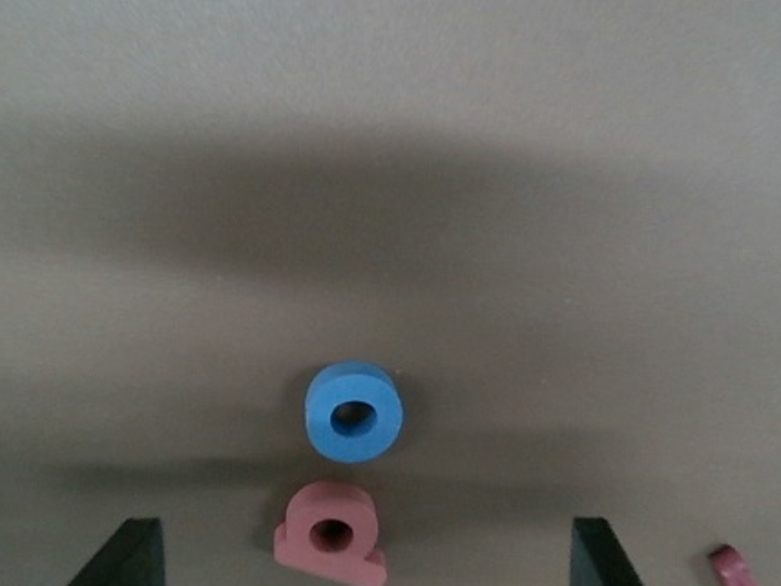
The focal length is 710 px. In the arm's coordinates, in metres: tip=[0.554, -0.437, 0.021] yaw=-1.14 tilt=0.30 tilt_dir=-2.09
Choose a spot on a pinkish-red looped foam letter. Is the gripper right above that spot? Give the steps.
Pinkish-red looped foam letter: at (334, 535)
Spot straight below the gripper: (355, 463)
Offset right in the image ≈ -0.007 m
Offset up in the image ≈ -0.022 m
Image right, in the arm's axes = (cos(yaw), sin(yaw)) = (cos(-1.14), sin(-1.14)) = (0.418, -0.909)
Image up, in the arm's axes = (-sin(yaw), cos(yaw)) = (0.909, 0.418)
Move = offset right × image right + offset up × image up = -0.007 × (0.418, -0.909) + (-0.022) × (0.909, 0.418) = (-0.023, -0.003) m
New position = tip + move = (0.554, -0.437) + (-0.023, -0.003) = (0.531, -0.440) m
Length of the move = √((-0.023)² + (-0.003)²) = 0.023 m
Lined up (within 0.02 m)? 0.023 ≥ 0.02, so no
